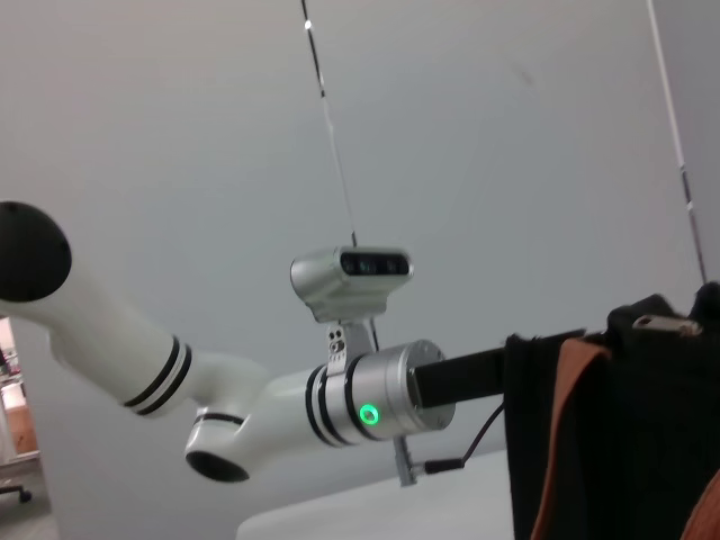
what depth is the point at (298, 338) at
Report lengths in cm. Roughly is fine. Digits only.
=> 81
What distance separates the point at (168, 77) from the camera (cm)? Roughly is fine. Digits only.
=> 78
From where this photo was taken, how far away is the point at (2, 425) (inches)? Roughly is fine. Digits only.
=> 194
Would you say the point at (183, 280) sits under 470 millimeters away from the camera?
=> no
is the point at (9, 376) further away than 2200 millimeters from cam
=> yes
